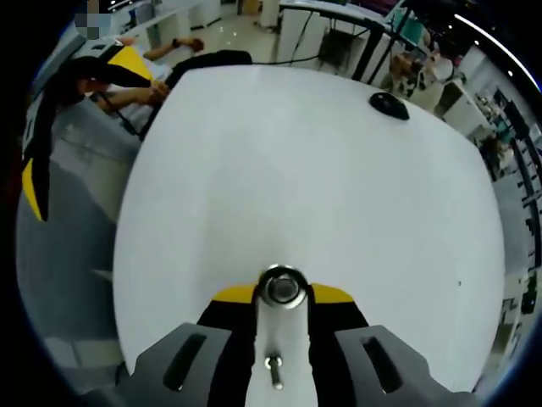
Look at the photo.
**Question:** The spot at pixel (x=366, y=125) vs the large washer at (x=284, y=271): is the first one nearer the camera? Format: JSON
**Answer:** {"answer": false}

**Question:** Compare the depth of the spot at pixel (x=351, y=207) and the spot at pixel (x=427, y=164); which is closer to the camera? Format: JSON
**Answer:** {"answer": "spot at pixel (x=351, y=207)"}

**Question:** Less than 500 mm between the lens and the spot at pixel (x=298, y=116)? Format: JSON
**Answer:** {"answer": true}

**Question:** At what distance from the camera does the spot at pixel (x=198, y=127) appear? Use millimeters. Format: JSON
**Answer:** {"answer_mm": 231}

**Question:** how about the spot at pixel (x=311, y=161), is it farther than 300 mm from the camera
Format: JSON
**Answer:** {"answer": false}

